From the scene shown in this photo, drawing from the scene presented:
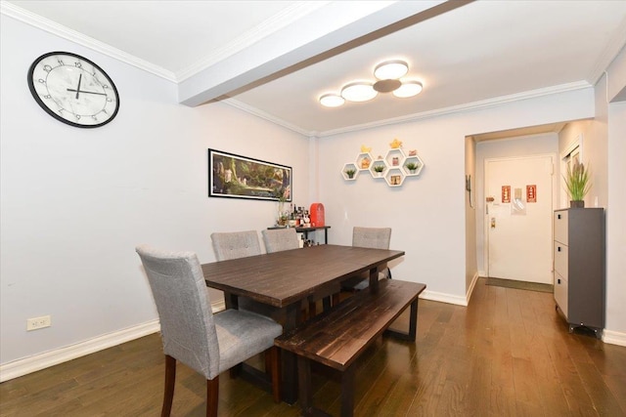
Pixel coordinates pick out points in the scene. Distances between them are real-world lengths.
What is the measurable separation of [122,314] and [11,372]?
2.23 ft

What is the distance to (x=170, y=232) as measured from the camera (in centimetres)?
267

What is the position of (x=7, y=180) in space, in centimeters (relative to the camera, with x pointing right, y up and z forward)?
(-205, 19, 182)

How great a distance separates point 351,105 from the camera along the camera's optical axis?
340 cm

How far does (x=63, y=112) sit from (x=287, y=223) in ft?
8.27

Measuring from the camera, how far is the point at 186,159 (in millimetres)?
2803

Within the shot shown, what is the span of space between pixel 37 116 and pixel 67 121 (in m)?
0.16

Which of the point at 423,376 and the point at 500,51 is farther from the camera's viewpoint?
the point at 500,51

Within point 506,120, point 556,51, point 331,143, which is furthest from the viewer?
point 331,143

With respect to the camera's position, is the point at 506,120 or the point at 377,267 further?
the point at 506,120

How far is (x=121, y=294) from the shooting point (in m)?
2.36

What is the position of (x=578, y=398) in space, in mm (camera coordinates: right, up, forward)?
(1611, -1157, 1642)

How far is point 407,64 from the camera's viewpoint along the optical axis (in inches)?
95.9

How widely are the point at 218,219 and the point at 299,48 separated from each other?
2.01 metres

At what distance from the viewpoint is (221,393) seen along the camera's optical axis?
171cm

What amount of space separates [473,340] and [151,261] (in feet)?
8.59

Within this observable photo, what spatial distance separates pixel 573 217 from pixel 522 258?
2206 millimetres

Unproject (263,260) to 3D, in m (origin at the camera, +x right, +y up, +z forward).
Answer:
(-0.42, -0.44, 2.28)

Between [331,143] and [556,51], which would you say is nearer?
[556,51]

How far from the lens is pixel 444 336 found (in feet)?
8.12

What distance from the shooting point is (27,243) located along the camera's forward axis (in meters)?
1.90

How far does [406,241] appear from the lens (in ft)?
12.4

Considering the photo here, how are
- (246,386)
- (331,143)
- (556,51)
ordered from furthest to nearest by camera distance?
(331,143) > (556,51) > (246,386)
